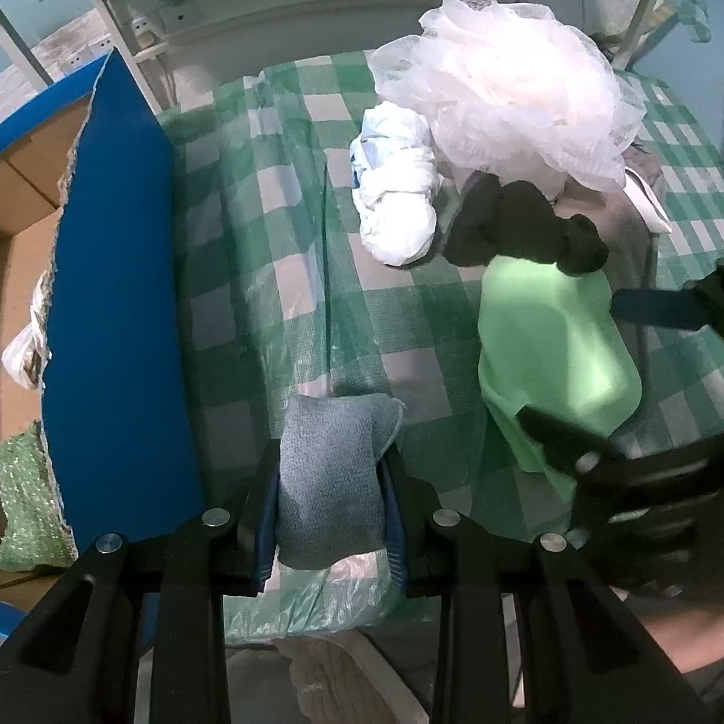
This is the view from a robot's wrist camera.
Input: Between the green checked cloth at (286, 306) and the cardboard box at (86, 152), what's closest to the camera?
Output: The cardboard box
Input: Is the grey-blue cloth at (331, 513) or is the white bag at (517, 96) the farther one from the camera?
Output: The white bag
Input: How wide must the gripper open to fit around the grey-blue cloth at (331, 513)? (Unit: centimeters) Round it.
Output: About 3 cm
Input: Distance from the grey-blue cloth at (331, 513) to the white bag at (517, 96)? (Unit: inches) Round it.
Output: About 7 in
